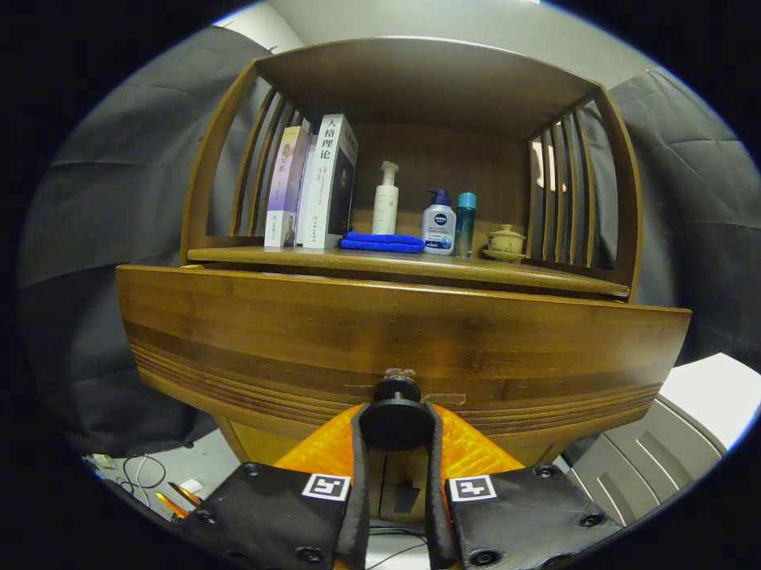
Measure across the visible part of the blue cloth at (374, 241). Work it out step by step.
Actual size ~ 13.3 cm
Edges: (341, 239), (424, 245)
Size in the image = sqrt((424 - 341)**2 + (245 - 239)**2) = 83 px
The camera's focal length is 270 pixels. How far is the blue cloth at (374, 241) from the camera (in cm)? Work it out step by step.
Distance from the camera = focal length * actual size / size in the image = 270 * 13.3 / 83 = 43.3 cm
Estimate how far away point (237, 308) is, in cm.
14.2
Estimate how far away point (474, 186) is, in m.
0.53
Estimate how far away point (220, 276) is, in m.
0.14
